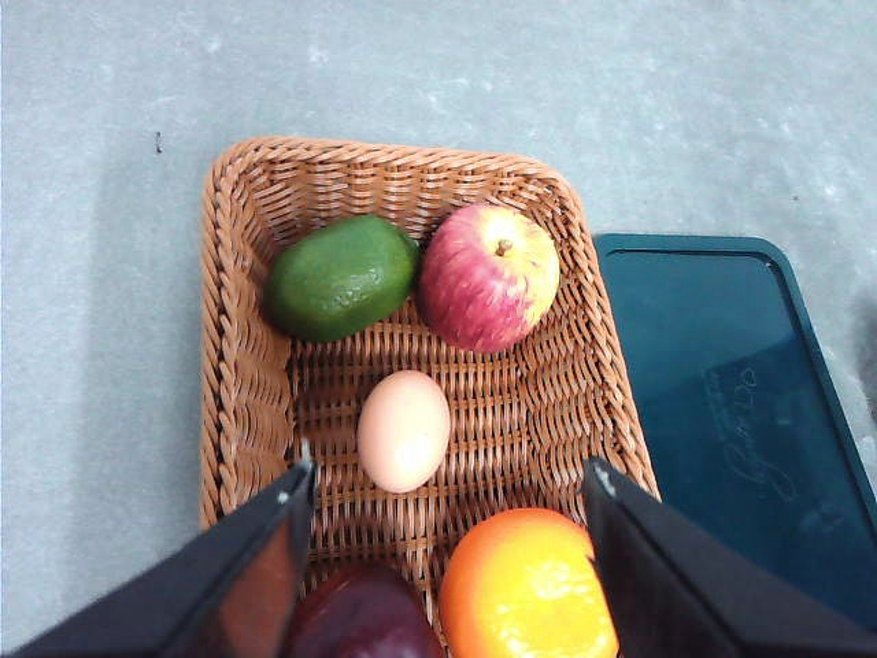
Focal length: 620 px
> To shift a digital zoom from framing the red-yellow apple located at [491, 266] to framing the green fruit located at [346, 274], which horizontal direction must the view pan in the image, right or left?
left
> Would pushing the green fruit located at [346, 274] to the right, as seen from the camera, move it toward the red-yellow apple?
yes
